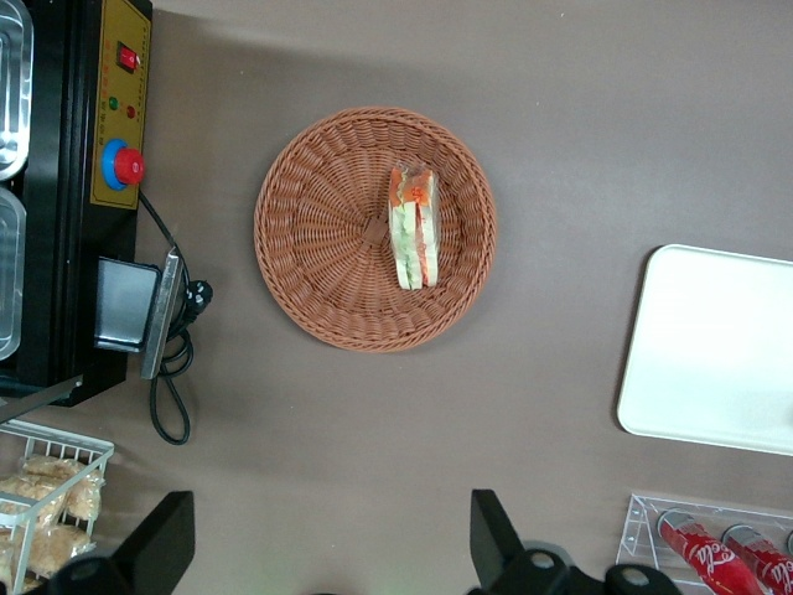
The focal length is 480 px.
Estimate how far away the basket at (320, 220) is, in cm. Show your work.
Actual span ≈ 29.0 cm
Edges: (375, 108), (375, 351)
Span in pixels = 351 − 108 = 243 px
Depth = focal length × actual span / span in pixels = 480 × 29.0 / 243 = 57.3 cm
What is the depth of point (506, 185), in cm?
62.6
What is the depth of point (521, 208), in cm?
63.0
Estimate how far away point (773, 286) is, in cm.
64.6
